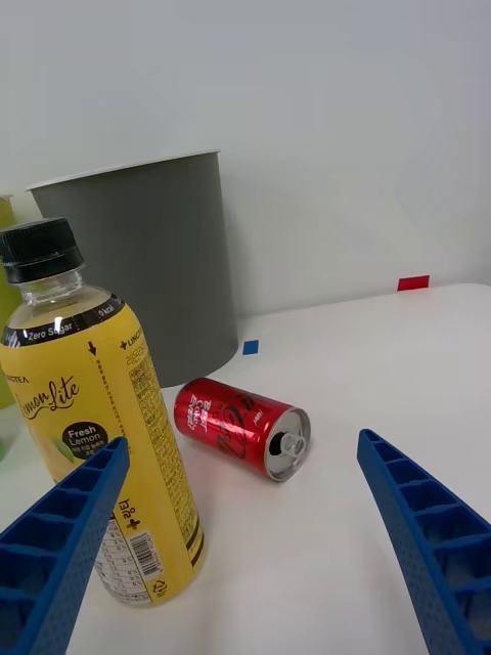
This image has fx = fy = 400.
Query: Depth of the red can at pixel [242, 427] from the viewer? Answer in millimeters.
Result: 283 mm
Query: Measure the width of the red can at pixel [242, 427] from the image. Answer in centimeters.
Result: 4.9 cm
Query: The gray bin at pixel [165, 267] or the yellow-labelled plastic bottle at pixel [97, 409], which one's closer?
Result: the yellow-labelled plastic bottle
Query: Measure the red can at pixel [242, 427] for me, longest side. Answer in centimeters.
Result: 11.4 cm
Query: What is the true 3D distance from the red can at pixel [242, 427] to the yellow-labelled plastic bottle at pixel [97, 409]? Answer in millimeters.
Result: 135 mm
